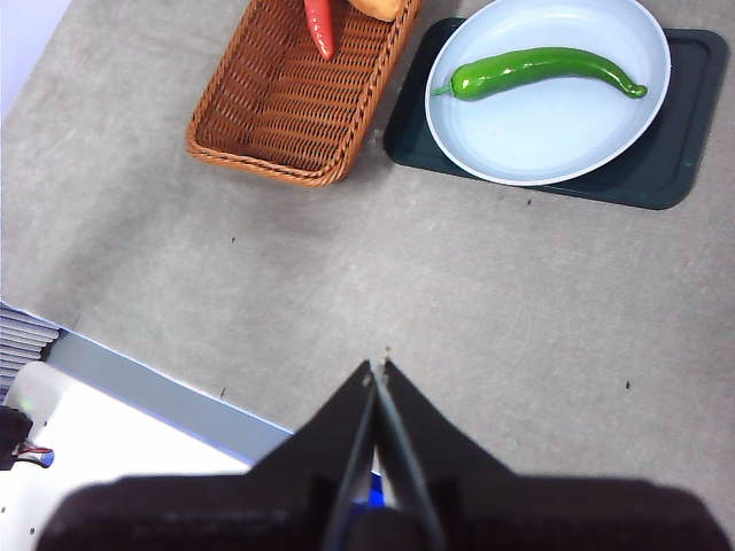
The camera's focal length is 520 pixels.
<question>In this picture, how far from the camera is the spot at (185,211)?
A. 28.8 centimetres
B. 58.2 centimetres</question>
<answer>B</answer>
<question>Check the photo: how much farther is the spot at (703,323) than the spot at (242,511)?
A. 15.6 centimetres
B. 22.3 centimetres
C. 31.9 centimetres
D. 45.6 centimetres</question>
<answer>C</answer>
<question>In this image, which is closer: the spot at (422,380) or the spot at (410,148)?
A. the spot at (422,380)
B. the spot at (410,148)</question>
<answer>A</answer>
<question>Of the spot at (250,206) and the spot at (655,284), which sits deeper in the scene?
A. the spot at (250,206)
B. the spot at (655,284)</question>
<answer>A</answer>
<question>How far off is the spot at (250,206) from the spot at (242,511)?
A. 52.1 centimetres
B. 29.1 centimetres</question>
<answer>A</answer>
